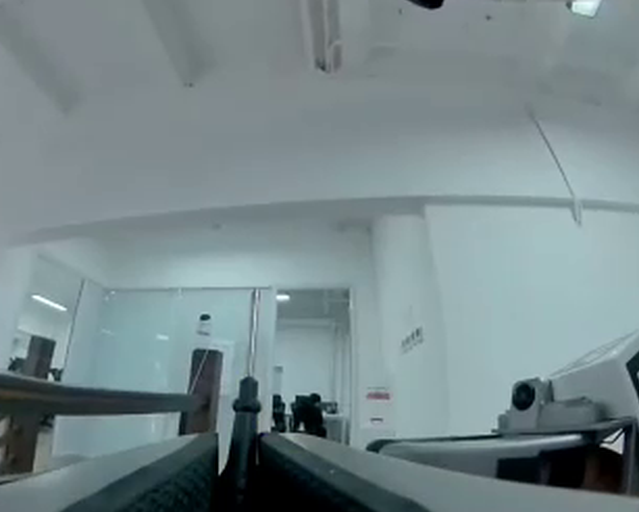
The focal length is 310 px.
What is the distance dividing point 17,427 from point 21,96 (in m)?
3.67

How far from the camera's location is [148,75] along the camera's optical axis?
9.100 feet

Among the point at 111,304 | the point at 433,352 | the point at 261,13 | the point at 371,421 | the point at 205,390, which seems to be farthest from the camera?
the point at 111,304

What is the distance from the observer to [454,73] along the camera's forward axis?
9.222 feet

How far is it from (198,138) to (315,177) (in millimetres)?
1123

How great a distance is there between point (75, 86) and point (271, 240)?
3.23m

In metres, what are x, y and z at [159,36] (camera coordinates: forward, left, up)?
(2.262, 1.289, 2.001)

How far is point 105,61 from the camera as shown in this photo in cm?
249.5

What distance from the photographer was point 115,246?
4355 millimetres

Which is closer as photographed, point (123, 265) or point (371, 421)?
point (371, 421)

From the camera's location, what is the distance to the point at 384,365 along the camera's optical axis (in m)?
3.58

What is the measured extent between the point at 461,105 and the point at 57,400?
10.646 ft

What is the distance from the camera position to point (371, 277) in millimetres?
4357

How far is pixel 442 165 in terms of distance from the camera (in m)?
2.33

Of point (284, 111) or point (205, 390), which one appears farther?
point (284, 111)

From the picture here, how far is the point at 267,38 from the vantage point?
262.2 cm

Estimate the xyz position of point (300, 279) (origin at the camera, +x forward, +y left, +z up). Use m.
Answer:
(4.338, 0.250, -0.328)
